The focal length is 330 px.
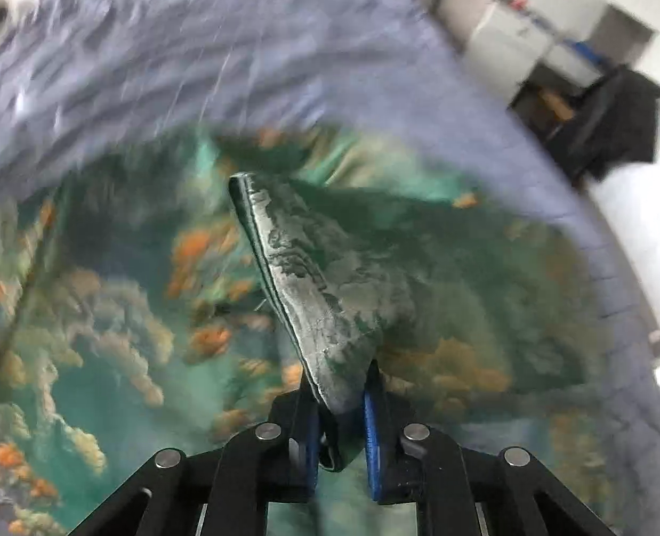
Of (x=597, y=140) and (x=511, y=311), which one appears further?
(x=597, y=140)

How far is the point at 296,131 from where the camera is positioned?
1.087 feet

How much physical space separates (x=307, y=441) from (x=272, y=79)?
0.482 metres

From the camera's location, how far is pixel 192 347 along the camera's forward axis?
0.190 meters

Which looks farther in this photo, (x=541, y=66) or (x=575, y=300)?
(x=541, y=66)

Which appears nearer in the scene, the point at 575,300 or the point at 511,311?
the point at 511,311

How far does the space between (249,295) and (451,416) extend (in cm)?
16.2

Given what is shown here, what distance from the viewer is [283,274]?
0.398ft

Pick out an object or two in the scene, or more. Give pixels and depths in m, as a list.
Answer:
- bed (180, 38): 0.493 m
- green printed garment (319, 294): 0.124 m

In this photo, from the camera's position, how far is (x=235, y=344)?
19.9 centimetres

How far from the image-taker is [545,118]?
1.650 metres

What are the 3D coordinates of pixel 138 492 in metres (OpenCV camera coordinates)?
(-0.045, 0.051, 0.053)

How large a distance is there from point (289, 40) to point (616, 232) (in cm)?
204.7

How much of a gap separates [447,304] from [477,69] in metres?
1.522

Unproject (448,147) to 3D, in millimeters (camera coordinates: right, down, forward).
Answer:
(162, -169, 413)

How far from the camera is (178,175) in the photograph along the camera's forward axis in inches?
10.02

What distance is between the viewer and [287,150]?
30.9 centimetres

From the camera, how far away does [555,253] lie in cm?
31.1
